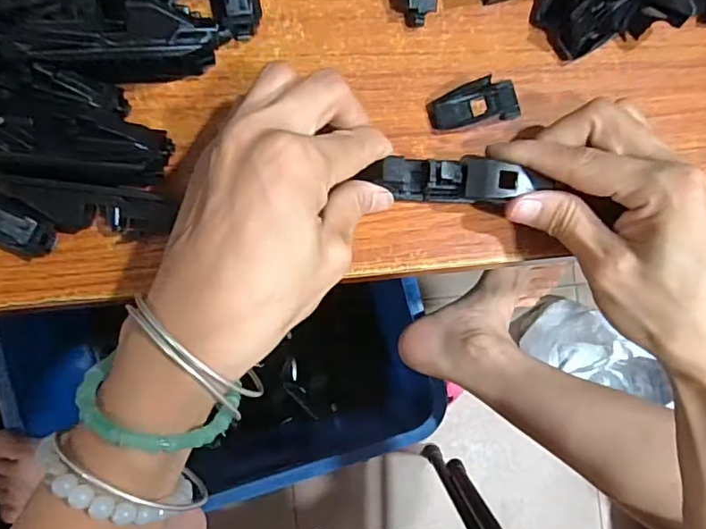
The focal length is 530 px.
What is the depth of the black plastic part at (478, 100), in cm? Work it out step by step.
Edges: (426, 112), (516, 94)
Real size ≈ 4.3 cm
Size in the image = √((516 - 426)² + (112 - 94)²) = 92 px
Distance = focal length · real size / size in the image = 530 · 4.3 / 92 = 24.8 cm
